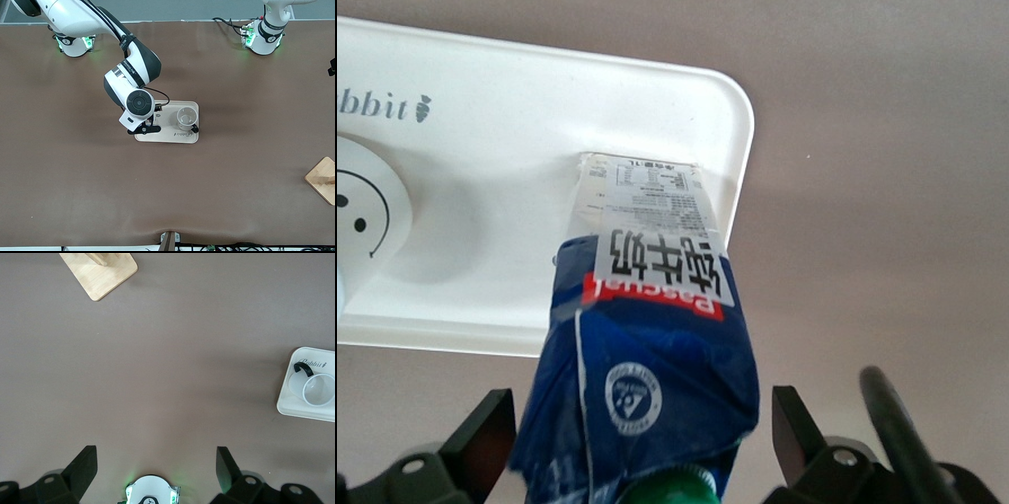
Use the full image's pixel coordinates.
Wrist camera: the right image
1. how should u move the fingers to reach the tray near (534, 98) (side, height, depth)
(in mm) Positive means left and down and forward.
68, -128, 103
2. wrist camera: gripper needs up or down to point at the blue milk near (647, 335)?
up
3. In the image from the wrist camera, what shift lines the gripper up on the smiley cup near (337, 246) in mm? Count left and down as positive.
147, -49
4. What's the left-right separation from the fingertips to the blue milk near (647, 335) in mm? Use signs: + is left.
-4
